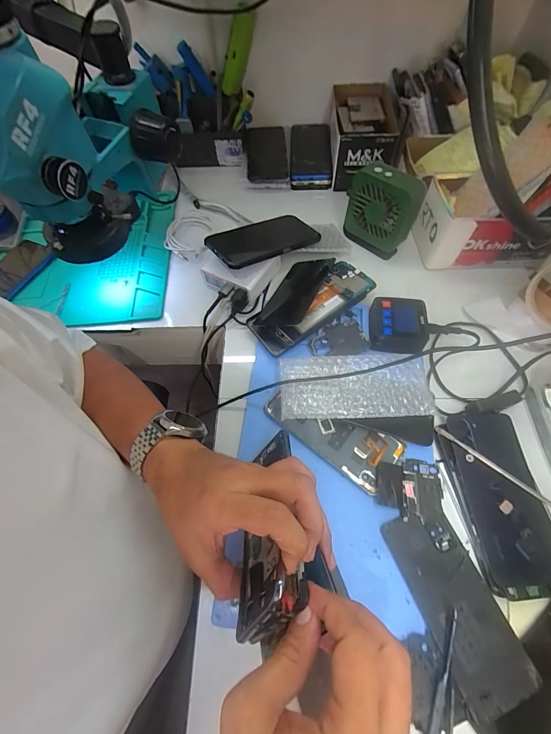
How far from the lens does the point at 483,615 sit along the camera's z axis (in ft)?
0.958

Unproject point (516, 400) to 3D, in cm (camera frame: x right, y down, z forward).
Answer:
(28.6, 4.0, 37.5)

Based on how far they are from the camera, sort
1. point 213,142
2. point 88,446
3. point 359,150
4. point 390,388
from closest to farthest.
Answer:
point 88,446 → point 390,388 → point 359,150 → point 213,142

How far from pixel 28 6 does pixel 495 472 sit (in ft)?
2.473

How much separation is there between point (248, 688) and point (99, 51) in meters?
0.593

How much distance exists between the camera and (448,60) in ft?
1.627

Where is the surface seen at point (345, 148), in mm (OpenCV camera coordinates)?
(113, -355, 514)

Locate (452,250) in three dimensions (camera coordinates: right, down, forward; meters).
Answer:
(0.258, -0.170, 0.462)

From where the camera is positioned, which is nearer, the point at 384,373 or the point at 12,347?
the point at 12,347

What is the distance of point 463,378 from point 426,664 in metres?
0.303

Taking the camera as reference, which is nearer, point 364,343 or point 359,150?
point 364,343

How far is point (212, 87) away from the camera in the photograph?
55.2cm

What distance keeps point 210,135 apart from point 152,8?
0.585 ft

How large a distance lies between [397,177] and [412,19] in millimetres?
333

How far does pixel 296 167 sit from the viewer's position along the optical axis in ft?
1.947

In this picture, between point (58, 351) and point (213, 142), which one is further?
point (213, 142)

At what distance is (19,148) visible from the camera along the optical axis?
0.833 ft

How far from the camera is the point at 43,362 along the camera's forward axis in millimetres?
286

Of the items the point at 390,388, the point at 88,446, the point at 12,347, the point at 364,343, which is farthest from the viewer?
the point at 364,343

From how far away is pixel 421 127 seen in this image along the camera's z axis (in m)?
0.499

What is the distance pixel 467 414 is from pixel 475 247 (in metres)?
0.253

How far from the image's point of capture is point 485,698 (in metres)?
0.263

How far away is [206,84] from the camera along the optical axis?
54.5 centimetres
